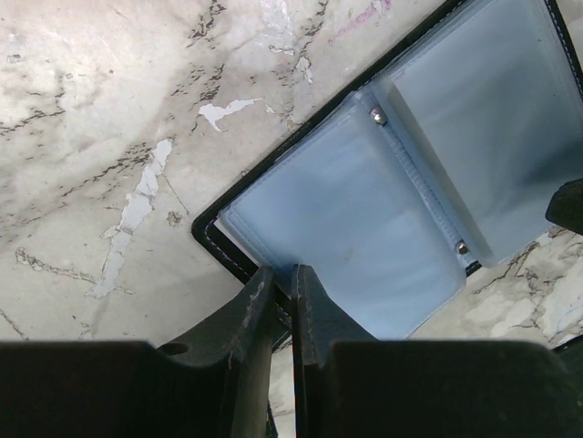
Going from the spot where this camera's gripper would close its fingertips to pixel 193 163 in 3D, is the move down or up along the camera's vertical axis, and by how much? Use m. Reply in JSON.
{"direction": "up", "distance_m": 0.039}

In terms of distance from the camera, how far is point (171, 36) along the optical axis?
0.402 ft

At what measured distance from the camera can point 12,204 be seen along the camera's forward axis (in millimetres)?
125

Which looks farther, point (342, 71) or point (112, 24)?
point (342, 71)

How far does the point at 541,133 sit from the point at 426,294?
7.9 centimetres

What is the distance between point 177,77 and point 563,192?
13.1 centimetres

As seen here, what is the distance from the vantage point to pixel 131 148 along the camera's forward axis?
5.09 inches

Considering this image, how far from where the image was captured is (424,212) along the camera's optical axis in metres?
0.16

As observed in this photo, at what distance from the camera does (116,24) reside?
0.388ft

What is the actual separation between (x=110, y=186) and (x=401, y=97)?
4.04 inches

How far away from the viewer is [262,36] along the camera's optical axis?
12.9cm

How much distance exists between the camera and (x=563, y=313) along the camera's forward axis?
0.21 meters

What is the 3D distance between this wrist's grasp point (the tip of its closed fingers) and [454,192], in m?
0.07

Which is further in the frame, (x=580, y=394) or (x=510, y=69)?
(x=580, y=394)

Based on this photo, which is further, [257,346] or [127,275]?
[127,275]

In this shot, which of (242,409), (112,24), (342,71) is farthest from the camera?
(342,71)

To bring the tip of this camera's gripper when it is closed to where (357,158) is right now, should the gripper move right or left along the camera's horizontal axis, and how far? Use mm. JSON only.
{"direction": "right", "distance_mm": 26}

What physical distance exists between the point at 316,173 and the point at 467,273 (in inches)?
3.64

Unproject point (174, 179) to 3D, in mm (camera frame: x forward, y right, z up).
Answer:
(136, -40, 13)

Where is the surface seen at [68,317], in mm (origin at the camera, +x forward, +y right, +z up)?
(140, -78, -35)

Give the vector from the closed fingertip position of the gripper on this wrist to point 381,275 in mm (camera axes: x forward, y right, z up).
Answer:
(10, 38, -2)

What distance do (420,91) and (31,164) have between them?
129 millimetres

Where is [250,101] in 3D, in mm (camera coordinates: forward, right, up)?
(134, -14, 39)

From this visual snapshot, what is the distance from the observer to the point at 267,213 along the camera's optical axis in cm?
14.1

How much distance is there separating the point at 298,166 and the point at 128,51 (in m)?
0.06

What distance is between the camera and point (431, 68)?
135 millimetres

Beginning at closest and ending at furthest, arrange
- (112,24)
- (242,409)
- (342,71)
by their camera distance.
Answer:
(242,409)
(112,24)
(342,71)
